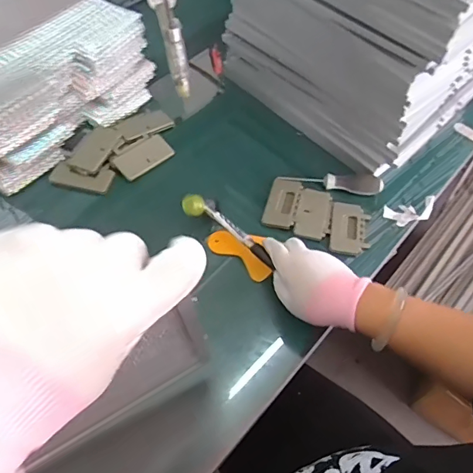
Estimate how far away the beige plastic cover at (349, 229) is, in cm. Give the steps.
Edge pixels: (349, 204), (349, 256)
Physical span ≈ 7.6 cm
Span in pixels = 256 − 204 = 52 px
Focal length ≈ 460 px
Depth = focal length × physical span ÷ span in pixels = 460 × 7.6 ÷ 52 = 67.2 cm
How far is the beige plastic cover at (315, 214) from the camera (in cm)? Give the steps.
Edge pixels: (318, 191), (307, 239)
Physical span ≈ 7.3 cm
Span in pixels = √((318 − 307)² + (239 − 191)²) = 49 px
Depth = focal length × physical span ÷ span in pixels = 460 × 7.3 ÷ 49 = 68.5 cm
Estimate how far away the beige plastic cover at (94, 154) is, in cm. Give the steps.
Edge pixels: (113, 128), (75, 171)
Physical span ≈ 8.6 cm
Span in pixels = √((113 − 75)² + (171 − 128)²) = 57 px
Depth = focal length × physical span ÷ span in pixels = 460 × 8.6 ÷ 57 = 69.4 cm
